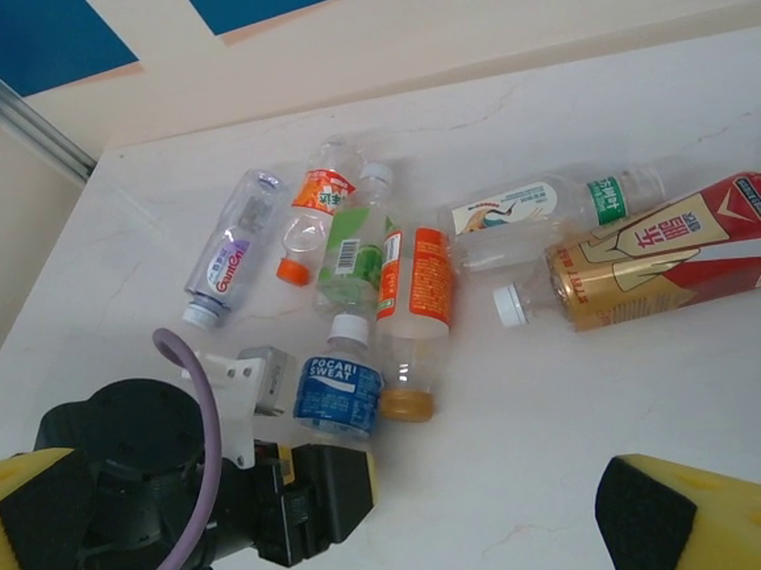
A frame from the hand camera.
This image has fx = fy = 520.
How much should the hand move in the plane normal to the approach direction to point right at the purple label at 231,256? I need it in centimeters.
left: 11.2 centimeters, down: 12.9 centimeters
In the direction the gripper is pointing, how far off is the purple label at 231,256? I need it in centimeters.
~41.2 centimeters
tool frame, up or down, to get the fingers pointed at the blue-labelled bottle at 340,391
down
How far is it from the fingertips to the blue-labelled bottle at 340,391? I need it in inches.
~11.6 inches
